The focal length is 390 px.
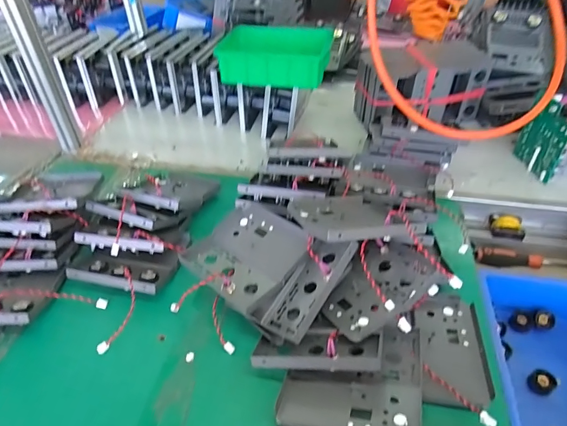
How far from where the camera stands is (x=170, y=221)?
26.82 inches

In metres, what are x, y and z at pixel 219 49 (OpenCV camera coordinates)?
(-0.143, -0.361, 0.857)

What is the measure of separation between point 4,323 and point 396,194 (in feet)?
2.151

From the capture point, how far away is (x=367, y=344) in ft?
1.605

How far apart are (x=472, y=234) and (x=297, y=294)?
427 mm

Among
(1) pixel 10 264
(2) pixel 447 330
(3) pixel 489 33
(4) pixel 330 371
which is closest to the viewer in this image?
(4) pixel 330 371

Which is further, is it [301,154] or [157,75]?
[157,75]

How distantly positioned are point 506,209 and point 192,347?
649 mm

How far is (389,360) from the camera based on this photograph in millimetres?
491

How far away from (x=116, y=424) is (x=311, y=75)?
0.709 m

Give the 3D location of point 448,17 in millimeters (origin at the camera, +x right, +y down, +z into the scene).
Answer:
(437, -519, 1069)

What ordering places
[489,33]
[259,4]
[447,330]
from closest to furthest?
[447,330] < [489,33] < [259,4]

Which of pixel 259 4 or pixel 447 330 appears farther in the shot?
pixel 259 4

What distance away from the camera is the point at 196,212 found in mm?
734

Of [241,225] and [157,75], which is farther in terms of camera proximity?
[157,75]

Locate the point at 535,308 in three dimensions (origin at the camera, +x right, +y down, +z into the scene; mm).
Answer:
(396, 150, 641)

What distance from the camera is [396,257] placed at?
56.8 cm

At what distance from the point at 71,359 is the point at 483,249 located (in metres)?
0.712

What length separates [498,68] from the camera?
102.1cm

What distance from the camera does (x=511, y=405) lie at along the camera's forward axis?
48.0 centimetres

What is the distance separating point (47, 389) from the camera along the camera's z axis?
0.493 metres

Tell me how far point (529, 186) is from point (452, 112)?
10.84 inches

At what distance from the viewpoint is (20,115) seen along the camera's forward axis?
1.194 m
